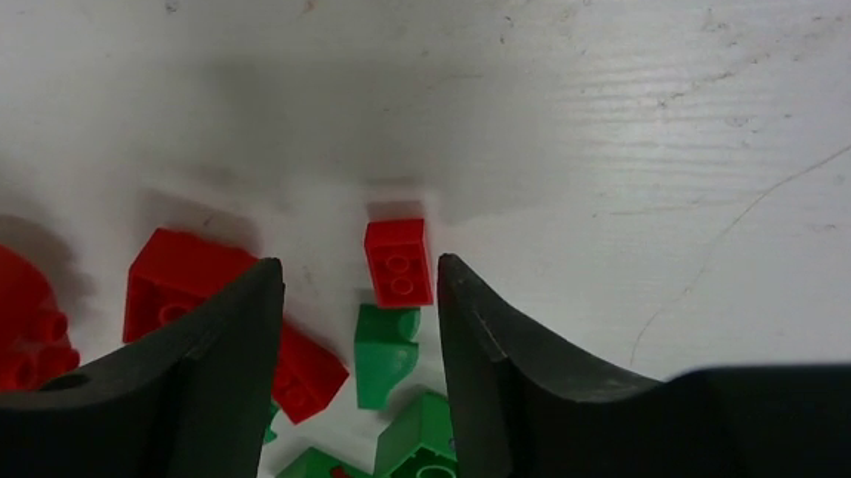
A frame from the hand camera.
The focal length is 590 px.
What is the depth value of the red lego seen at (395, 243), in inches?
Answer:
Approximately 6.1 inches.
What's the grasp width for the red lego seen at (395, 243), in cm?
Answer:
I'd say 1.6 centimeters.
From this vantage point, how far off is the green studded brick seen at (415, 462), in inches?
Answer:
7.7 inches.
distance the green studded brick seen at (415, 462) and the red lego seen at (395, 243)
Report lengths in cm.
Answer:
About 8.7 centimeters apart.
